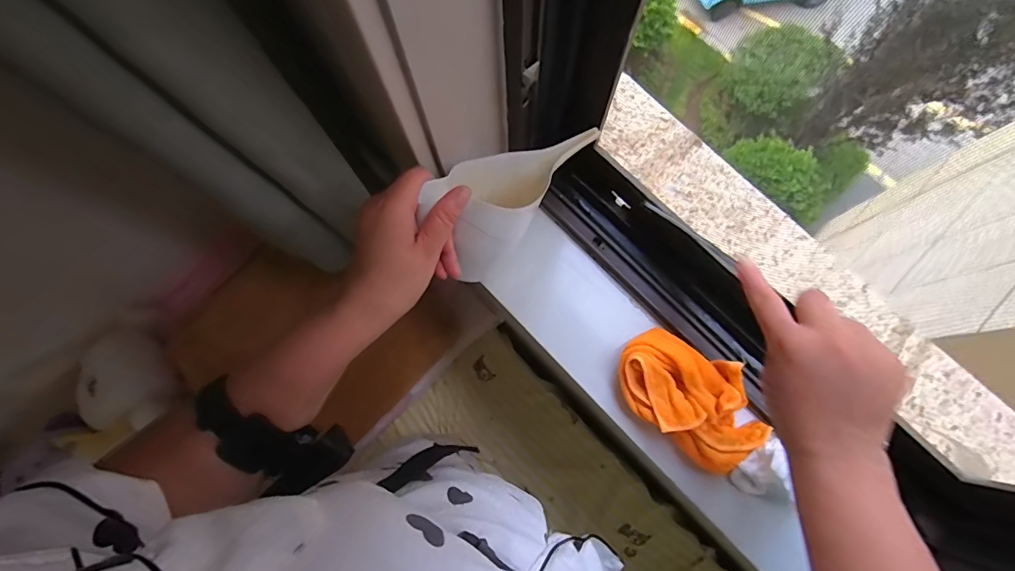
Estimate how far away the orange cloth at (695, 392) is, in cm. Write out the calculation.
Edge pixels: (632, 339), (762, 447)
Physical span ≈ 17.1 cm
Span in pixels = √((762 - 632)² + (447 - 339)²) = 169 px
Focal length ≈ 450 px
Depth = focal length · physical span / span in pixels = 450 · 17.1 / 169 = 45.5 cm
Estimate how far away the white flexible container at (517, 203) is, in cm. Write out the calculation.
Edge pixels: (594, 127), (460, 280)
Physical span ≈ 18.7 cm
Span in pixels = √((594 - 460)² + (280 - 127)²) = 203 px
Depth = focal length · physical span / span in pixels = 450 · 18.7 / 203 = 41.5 cm
